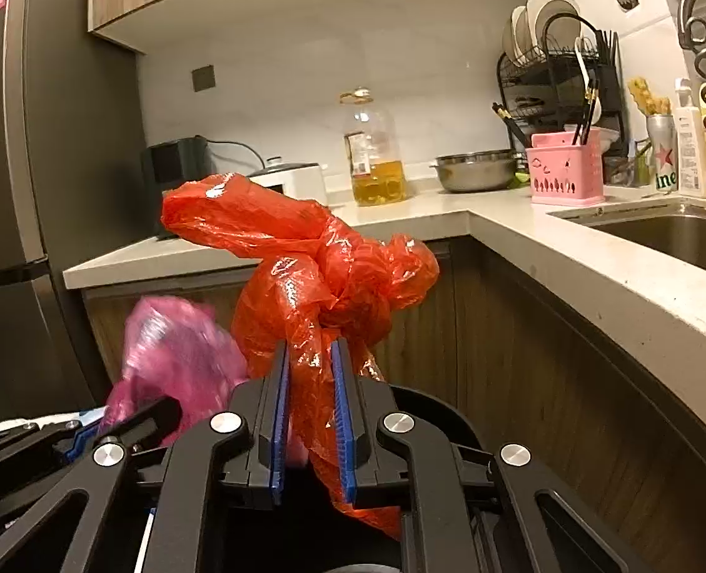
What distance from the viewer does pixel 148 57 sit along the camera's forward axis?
111.7 cm

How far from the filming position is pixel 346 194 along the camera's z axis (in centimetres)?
122.0

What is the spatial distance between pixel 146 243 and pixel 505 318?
1.036 meters

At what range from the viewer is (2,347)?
0.730m

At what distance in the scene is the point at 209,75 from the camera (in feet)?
3.777

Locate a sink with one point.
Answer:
[690,235]

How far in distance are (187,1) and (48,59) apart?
0.457 m

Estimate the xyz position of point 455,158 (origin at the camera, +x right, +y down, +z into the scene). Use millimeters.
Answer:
(300, -360, 1021)

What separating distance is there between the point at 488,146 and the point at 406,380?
2.807 ft

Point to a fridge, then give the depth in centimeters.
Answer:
[2,140], 55.9 centimeters

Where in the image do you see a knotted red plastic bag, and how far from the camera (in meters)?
[309,259], 0.147 meters

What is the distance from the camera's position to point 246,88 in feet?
3.827

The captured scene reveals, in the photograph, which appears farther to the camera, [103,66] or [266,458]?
[103,66]

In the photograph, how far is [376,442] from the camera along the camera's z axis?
0.080 meters

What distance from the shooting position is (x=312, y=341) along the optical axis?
4.84 inches

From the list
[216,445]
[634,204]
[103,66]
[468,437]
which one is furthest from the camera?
[103,66]

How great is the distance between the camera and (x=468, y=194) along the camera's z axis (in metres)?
1.008

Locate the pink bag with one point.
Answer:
(172, 352)

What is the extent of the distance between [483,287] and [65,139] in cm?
113.7

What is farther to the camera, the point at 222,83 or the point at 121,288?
the point at 222,83

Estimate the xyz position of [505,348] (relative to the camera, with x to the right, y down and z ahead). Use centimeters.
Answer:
(27.8, 11.4, 64.7)
